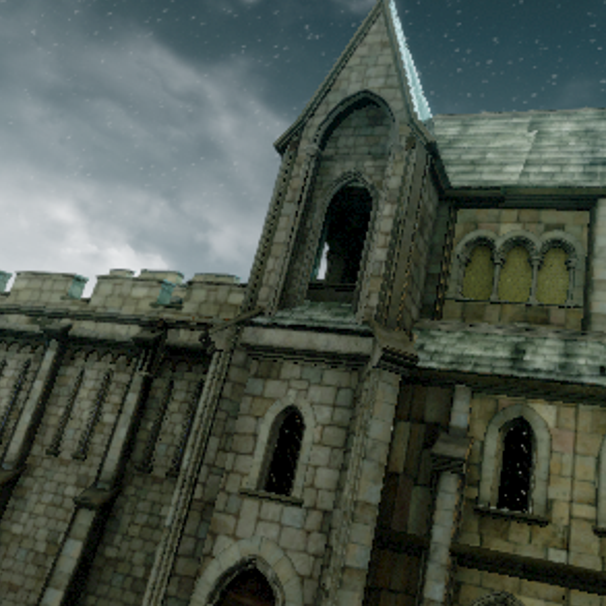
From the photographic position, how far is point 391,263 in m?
15.3

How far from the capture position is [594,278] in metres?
15.4

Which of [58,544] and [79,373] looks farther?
[79,373]

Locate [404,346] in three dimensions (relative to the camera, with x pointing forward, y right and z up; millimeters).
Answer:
(14198, 2233, -905)

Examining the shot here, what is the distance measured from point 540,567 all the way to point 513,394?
3439 mm

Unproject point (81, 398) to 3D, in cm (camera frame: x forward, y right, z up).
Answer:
(2023, -640, -273)

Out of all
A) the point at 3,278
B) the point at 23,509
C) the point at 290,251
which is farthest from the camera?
the point at 3,278

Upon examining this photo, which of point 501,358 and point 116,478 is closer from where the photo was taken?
point 501,358

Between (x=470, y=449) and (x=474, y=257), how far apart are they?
67.5 ft

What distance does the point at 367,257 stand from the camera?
1613cm

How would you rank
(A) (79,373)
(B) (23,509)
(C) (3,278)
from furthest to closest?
1. (C) (3,278)
2. (A) (79,373)
3. (B) (23,509)

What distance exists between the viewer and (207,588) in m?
14.1

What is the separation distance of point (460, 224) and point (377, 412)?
649 centimetres

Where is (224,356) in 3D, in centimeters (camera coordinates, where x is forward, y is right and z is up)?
(1568, -176, -121)

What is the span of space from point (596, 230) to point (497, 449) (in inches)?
245

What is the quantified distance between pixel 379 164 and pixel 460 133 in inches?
258

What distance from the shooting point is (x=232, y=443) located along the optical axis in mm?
15231

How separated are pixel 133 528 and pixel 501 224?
12455mm

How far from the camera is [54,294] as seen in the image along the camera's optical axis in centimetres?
2200

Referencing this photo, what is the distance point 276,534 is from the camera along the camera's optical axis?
552 inches

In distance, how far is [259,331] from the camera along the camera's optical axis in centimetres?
1575

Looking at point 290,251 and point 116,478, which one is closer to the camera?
point 290,251

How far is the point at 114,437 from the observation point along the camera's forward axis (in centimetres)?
1887
